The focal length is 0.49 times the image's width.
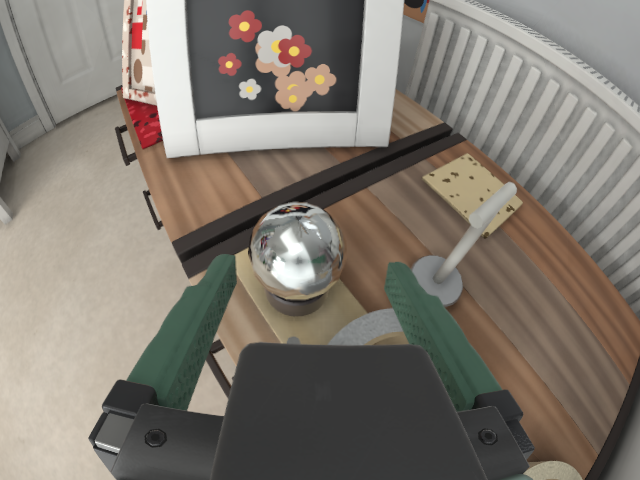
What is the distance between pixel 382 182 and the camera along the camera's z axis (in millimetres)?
335

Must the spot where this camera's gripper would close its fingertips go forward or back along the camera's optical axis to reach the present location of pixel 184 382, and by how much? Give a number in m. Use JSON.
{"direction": "back", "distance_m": 0.084}

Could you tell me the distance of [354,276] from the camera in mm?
267

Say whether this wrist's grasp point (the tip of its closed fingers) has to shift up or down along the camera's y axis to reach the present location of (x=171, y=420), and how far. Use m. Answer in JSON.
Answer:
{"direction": "down", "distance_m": 0.019}

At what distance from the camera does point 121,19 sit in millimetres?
1024

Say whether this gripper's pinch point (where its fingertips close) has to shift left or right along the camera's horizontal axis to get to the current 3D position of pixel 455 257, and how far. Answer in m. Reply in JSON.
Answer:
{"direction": "right", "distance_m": 0.107}

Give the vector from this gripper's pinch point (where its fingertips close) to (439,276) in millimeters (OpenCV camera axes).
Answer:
(105, 13, 83)

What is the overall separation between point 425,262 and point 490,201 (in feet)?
0.355

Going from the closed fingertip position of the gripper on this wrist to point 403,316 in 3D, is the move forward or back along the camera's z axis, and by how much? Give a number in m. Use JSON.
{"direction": "back", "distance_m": 0.034}

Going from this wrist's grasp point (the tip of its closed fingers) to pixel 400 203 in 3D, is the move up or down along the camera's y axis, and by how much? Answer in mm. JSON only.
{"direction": "up", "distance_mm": 56}

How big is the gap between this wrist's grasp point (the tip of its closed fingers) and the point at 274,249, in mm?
27

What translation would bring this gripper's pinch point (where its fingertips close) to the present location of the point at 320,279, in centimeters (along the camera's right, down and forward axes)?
(0.5, 0.6, 1.8)

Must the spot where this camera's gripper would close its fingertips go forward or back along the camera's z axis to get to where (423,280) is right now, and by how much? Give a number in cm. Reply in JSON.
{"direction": "forward", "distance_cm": 9.3}

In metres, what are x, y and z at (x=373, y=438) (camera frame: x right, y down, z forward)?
(0.006, 0.023, 0.031)

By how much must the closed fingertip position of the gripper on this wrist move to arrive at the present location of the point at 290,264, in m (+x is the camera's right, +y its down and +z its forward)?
(-0.012, -0.004, 0.009)

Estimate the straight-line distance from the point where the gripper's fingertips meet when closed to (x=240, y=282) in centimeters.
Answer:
10.9

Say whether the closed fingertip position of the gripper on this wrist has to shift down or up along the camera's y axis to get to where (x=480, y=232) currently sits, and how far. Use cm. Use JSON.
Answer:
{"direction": "up", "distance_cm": 2.3}

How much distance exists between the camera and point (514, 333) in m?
0.243
